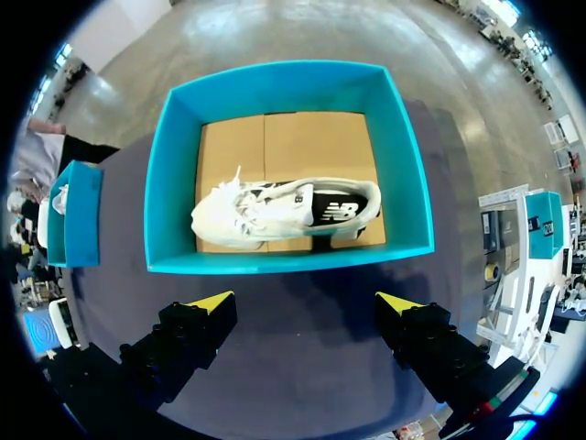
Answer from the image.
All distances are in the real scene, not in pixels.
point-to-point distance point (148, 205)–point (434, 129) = 59.7cm
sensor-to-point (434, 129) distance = 35.9cm
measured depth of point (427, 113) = 36.2cm
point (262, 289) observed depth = 32.4cm
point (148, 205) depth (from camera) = 19.7cm
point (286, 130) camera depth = 34.0cm
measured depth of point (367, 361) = 31.7cm
